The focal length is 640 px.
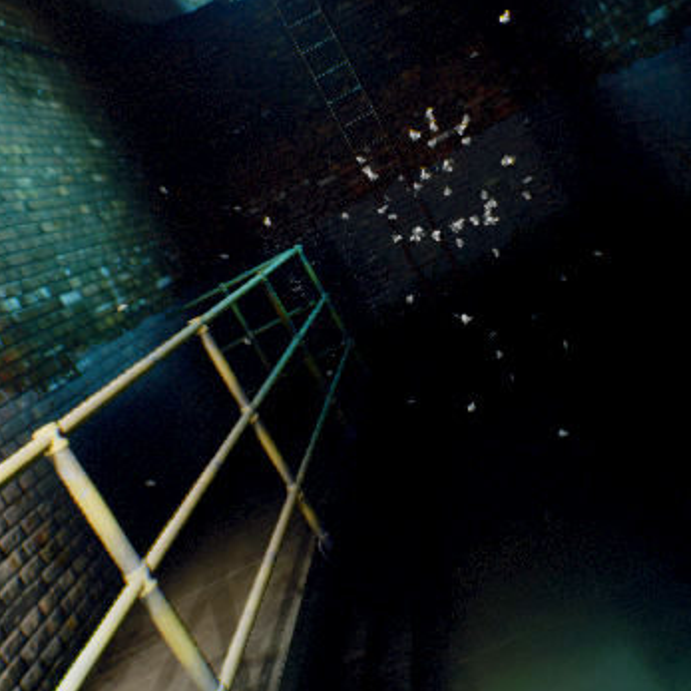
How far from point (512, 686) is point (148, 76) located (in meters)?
7.03

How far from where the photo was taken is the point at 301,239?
785cm

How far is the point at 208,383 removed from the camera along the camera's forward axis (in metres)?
6.28

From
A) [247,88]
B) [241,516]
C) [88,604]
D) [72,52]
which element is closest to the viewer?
[88,604]

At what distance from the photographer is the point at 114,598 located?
413 centimetres

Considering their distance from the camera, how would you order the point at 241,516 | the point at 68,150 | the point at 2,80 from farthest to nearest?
the point at 68,150 > the point at 2,80 > the point at 241,516

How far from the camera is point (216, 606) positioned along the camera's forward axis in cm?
338

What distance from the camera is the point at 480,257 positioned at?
302 inches

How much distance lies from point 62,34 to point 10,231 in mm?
3296

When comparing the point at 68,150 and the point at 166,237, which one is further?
the point at 166,237

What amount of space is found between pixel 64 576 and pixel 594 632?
2.78 meters

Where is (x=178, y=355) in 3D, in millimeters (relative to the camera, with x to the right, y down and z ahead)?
(-1447, 22, 5989)

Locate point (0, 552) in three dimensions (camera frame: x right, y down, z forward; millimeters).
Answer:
(-1653, 962, 3557)

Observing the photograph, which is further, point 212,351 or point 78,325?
point 78,325

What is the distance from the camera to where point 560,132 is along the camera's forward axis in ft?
22.8

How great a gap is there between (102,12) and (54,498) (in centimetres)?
662

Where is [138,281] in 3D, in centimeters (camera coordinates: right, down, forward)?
(-180, -63, 590)

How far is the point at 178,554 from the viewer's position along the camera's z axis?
167 inches

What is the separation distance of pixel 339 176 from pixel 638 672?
5.97 metres

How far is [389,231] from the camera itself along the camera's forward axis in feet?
25.2

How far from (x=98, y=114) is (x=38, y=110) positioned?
1075 millimetres

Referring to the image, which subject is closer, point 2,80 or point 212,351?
point 212,351

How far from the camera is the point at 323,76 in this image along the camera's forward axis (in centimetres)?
724
